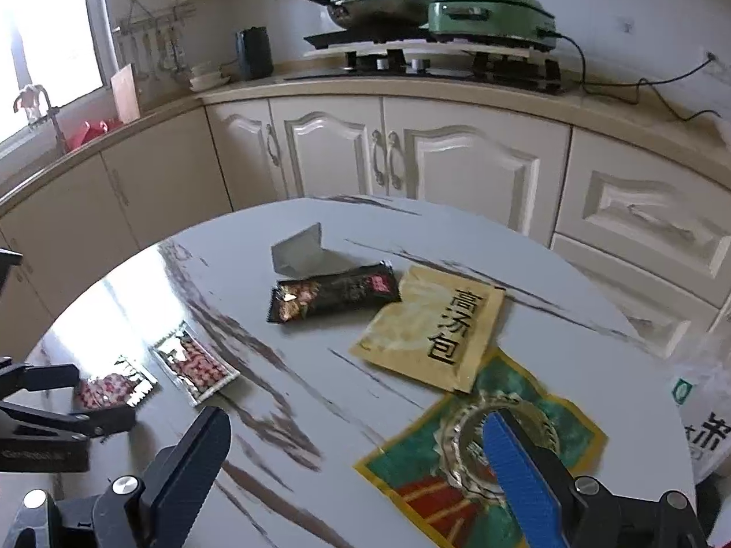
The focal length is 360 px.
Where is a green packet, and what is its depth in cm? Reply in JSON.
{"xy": [433, 471], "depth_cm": 16.2}
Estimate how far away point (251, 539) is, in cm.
14.9
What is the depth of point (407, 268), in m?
0.289
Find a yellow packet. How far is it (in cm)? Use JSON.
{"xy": [433, 338], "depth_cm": 22.4}
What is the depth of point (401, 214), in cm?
35.9
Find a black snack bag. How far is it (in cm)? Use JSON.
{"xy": [363, 286], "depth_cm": 26.8}
